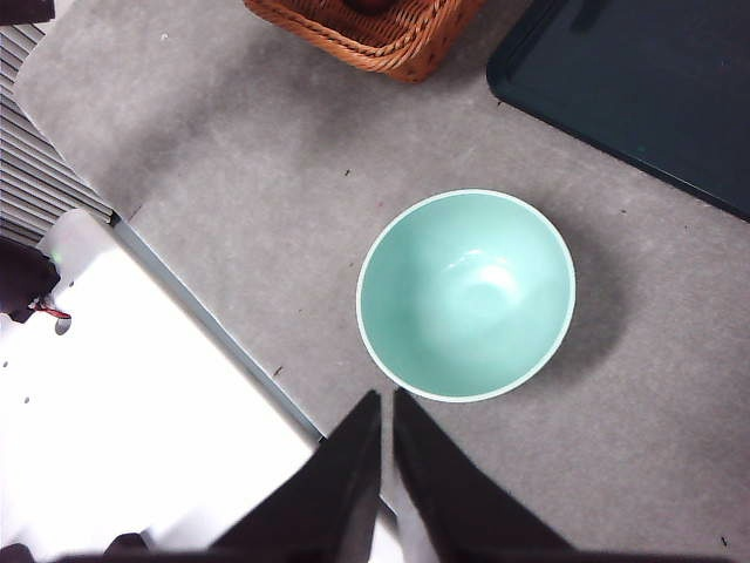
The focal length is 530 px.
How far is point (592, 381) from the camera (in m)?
0.298
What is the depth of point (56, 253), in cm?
50.0
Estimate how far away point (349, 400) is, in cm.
34.8
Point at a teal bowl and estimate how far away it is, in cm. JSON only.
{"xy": [466, 282], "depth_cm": 33.8}
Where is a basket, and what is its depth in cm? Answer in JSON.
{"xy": [402, 43], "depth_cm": 34.5}
